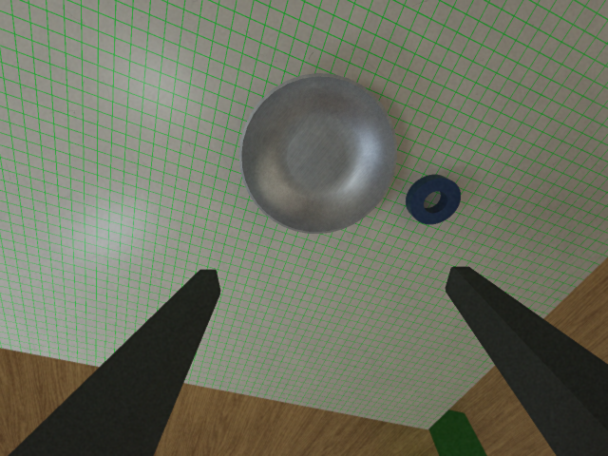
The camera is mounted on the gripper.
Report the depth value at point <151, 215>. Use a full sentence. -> Relative to the camera, point <151, 215> sits at a depth of 37.2 centimeters.
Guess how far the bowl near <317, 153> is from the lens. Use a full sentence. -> The camera depth at the bowl near <317, 153> is 33.3 centimeters.
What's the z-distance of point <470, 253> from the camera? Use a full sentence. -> The camera sees point <470, 253> at a depth of 41.2 centimeters.
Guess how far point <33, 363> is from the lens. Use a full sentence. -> The distance from the camera to point <33, 363> is 145.3 centimeters.
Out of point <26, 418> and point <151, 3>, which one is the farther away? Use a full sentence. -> Between point <26, 418> and point <151, 3>, the object deeper in the scene is point <26, 418>.
